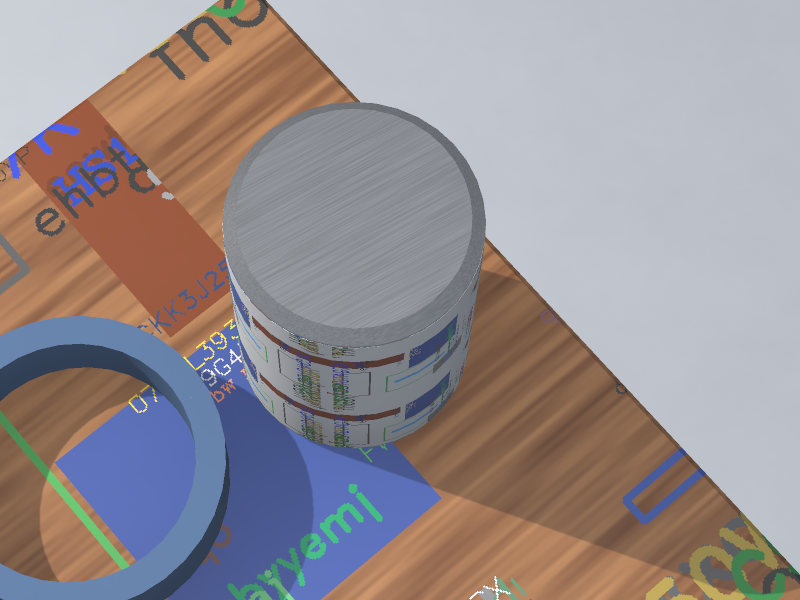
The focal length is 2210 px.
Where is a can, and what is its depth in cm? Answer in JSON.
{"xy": [354, 271], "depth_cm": 61.2}
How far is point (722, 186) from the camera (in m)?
1.72
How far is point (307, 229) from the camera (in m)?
0.62
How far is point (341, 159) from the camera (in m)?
0.62
